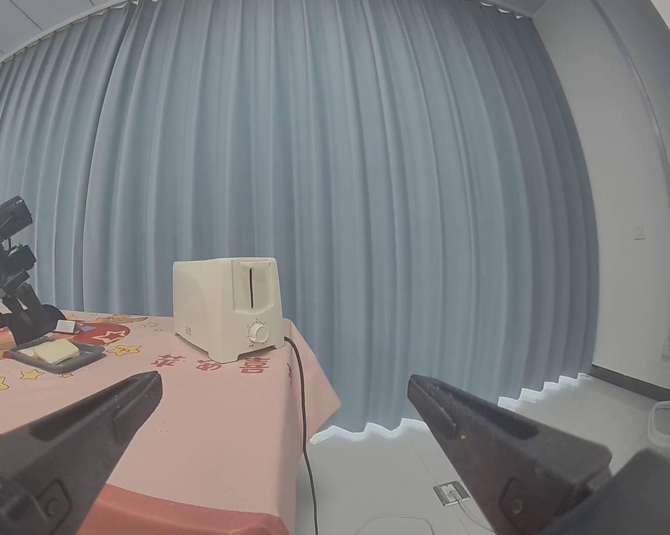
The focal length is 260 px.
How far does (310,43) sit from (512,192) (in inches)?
56.20

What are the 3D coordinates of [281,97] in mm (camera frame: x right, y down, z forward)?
(-251, -885, 1179)

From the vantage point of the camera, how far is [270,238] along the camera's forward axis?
1154mm

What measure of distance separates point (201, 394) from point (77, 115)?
1891mm

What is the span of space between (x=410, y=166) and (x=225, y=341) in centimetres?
125.1

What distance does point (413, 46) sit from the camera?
4.267 ft

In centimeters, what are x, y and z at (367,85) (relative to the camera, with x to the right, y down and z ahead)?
(20.9, -98.2, 125.5)

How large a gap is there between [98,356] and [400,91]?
5.469ft

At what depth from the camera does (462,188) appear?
1329 millimetres

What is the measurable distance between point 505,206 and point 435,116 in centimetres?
63.2

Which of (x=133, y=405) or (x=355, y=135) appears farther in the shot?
(x=355, y=135)

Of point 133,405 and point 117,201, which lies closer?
point 133,405

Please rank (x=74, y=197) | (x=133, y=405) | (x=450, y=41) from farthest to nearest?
(x=450, y=41) → (x=74, y=197) → (x=133, y=405)

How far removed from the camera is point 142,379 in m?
0.078

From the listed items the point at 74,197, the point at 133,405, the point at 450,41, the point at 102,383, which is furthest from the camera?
the point at 450,41

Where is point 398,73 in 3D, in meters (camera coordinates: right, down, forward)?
(0.406, -1.095, 1.282)

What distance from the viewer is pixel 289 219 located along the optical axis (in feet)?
3.933

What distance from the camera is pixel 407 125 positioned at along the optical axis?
4.219 feet

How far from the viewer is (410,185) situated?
1.293 metres

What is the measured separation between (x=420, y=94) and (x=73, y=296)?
223.4cm

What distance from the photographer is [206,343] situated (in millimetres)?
379

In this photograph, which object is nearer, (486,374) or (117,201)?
(117,201)

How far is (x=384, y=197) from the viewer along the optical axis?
127.5 cm
